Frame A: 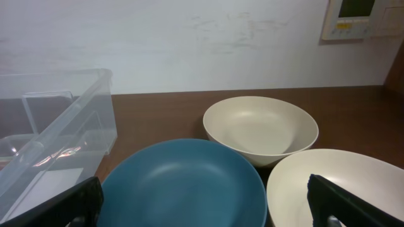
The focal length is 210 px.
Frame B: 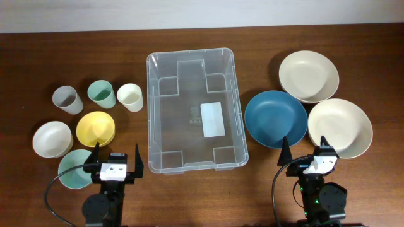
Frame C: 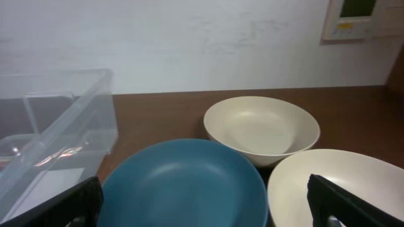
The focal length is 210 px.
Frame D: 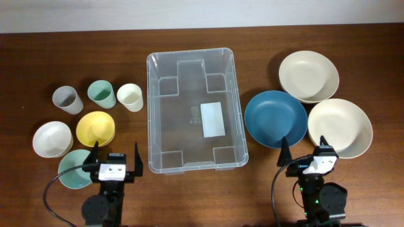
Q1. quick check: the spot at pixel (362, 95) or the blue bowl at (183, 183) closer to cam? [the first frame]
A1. the blue bowl at (183, 183)

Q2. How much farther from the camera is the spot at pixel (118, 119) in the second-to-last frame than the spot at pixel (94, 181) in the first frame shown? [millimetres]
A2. 397 millimetres

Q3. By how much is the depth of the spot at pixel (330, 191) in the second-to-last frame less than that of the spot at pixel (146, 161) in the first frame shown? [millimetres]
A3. 238 millimetres

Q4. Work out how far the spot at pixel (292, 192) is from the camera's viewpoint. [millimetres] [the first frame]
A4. 283 millimetres

